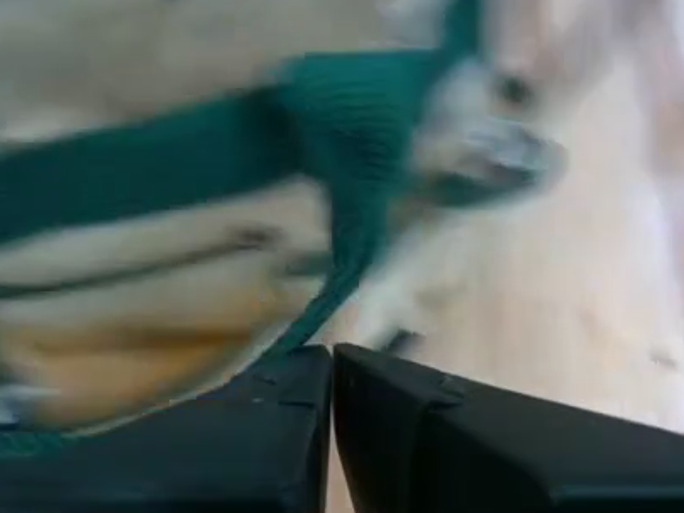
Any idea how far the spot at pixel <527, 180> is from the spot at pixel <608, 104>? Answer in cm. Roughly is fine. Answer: 9 centimeters
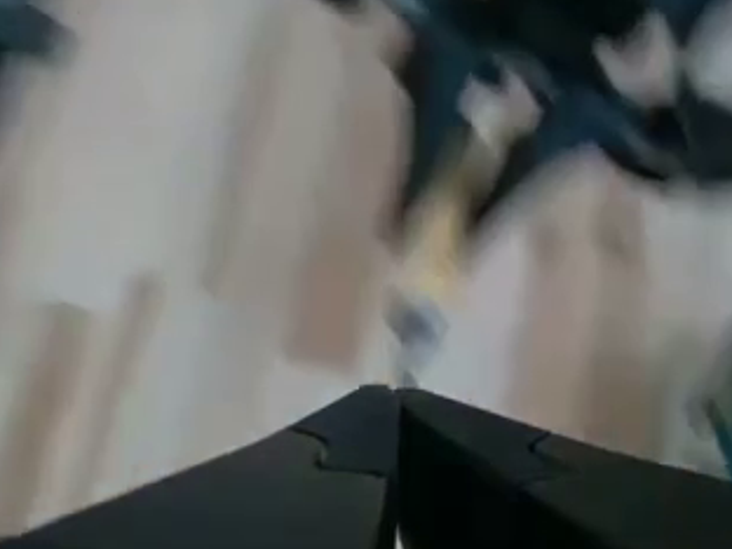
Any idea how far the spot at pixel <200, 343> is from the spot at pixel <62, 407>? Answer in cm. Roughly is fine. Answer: 8 centimeters
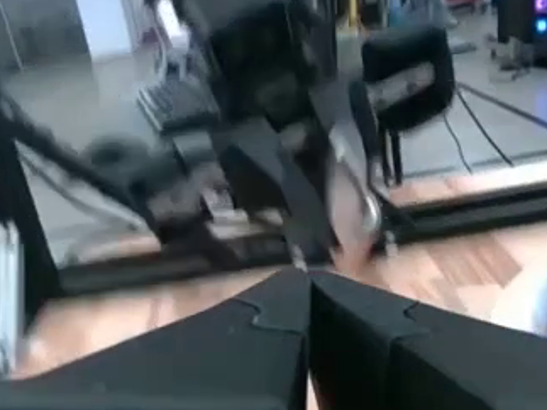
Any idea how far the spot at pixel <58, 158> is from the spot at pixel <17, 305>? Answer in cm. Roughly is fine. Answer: 17 centimeters
